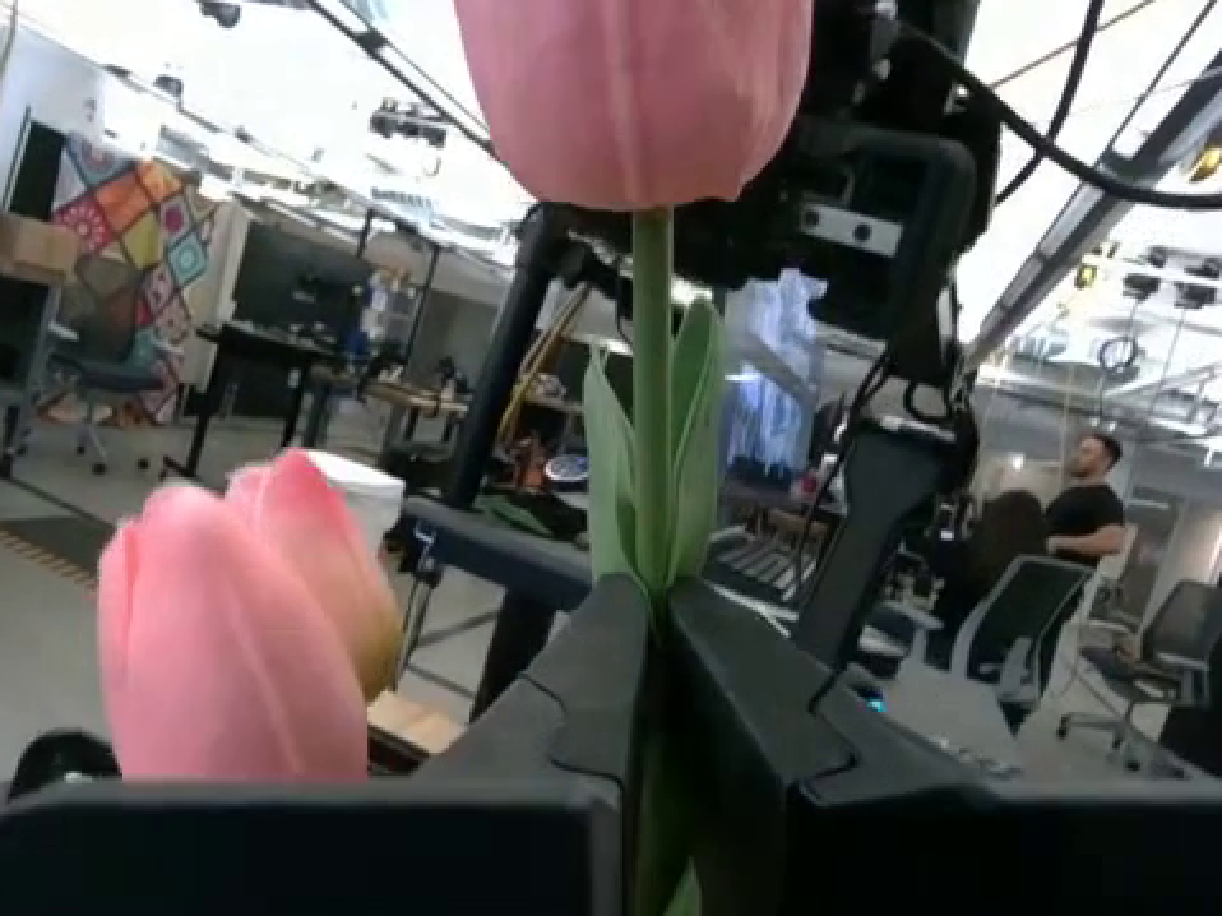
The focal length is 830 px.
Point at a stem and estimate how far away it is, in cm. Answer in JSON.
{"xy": [654, 223], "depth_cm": 9.2}
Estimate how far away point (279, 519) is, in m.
0.114
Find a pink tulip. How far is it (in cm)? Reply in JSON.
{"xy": [636, 90], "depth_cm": 8.1}
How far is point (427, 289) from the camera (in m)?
5.306
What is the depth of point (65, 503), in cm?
368.7
